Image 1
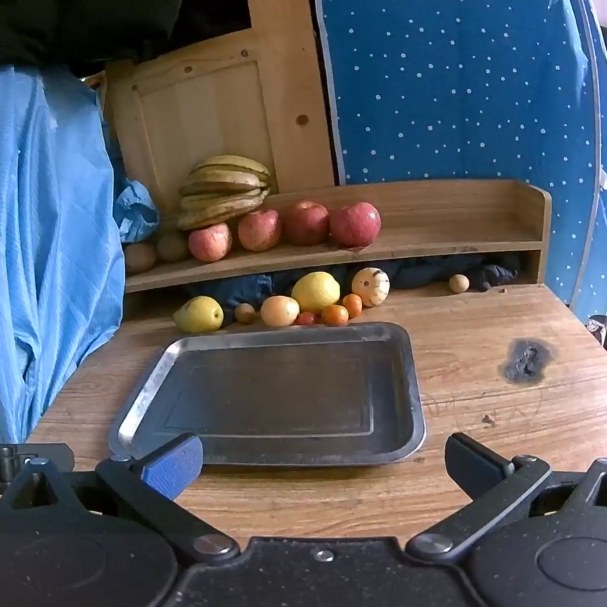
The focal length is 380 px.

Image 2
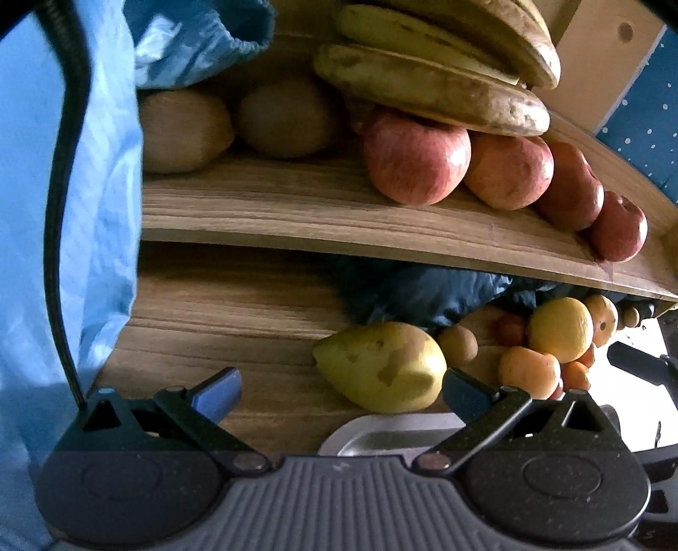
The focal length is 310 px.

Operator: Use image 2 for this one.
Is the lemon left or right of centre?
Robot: right
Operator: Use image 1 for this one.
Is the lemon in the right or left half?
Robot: left
